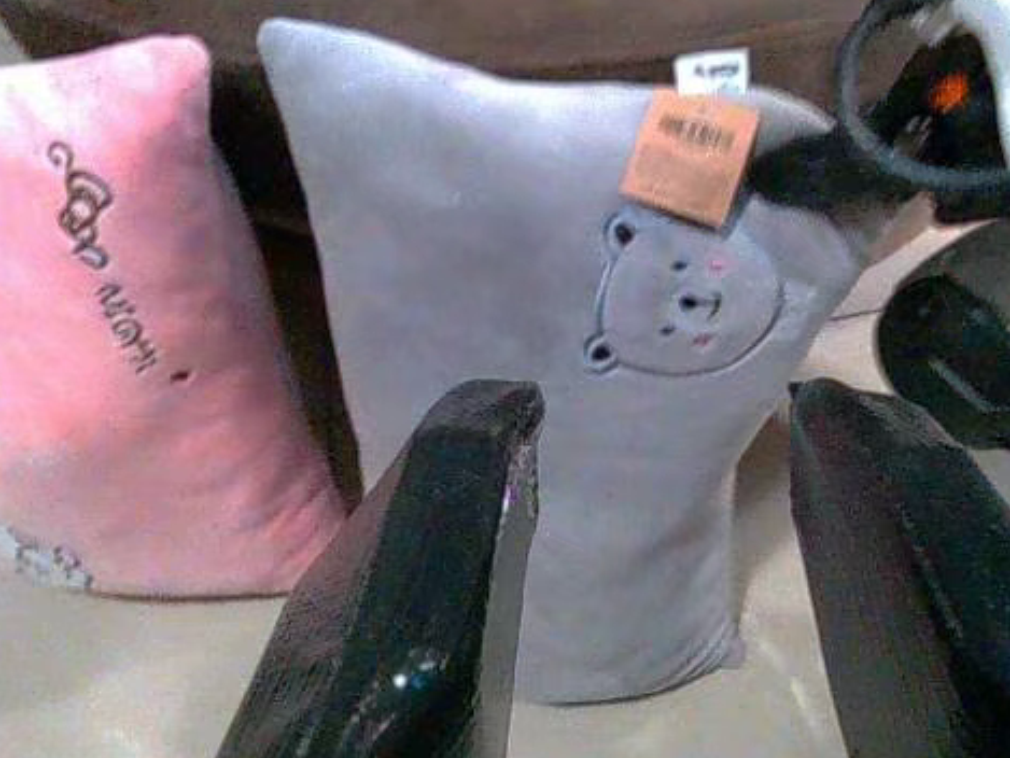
Moving the pillow located at (93, 377) toward the white label: is that a move to the left or to the right in this view? Answer in JSON.

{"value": "right"}

Must the orange tag go left or right to be in the horizontal centre of the picture? Answer in JSON.

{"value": "left"}

Compared with 70 mm, is the orange tag wider? Answer in JSON.

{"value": false}

Toward the white label, does the pillow located at (93, 377) need to move up or down in the image? Answer in JSON.

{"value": "up"}

Where is the orange tag vertically in the frame compared to the pillow located at (93, 377), up or down? Answer in JSON.

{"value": "up"}

